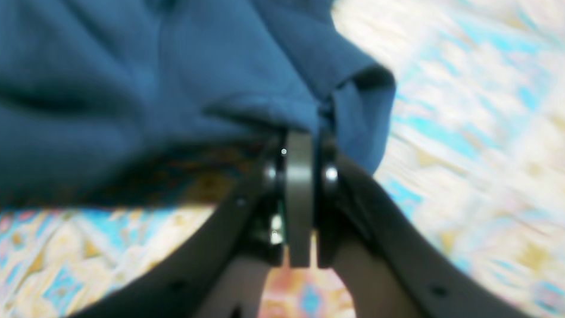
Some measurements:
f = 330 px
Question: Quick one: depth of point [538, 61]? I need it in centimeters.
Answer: About 19.4 centimetres from the camera.

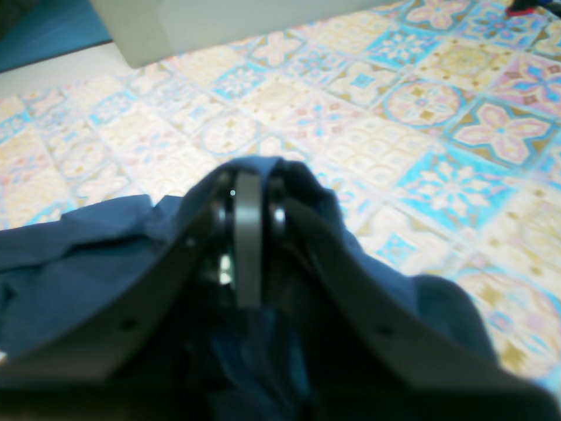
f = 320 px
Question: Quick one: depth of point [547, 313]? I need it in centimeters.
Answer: About 25.1 centimetres from the camera.

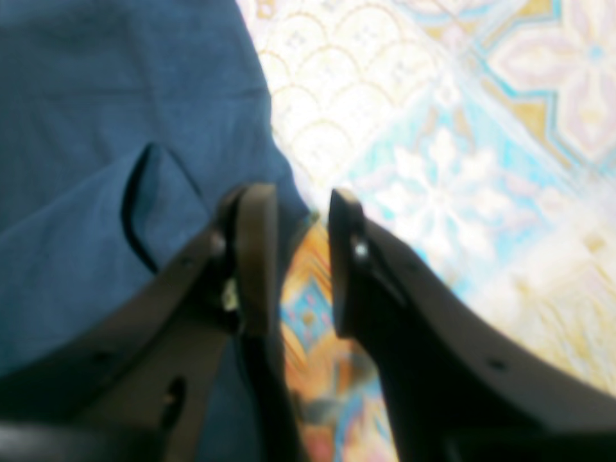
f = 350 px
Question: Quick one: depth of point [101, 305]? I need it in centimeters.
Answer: About 21.7 centimetres from the camera.

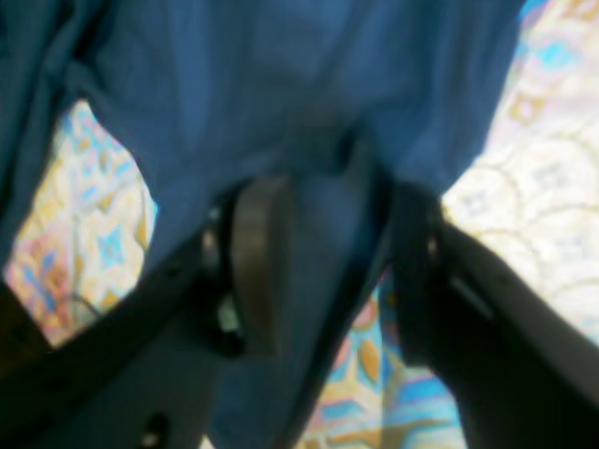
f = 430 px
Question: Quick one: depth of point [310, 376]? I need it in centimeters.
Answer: About 19.2 centimetres from the camera.

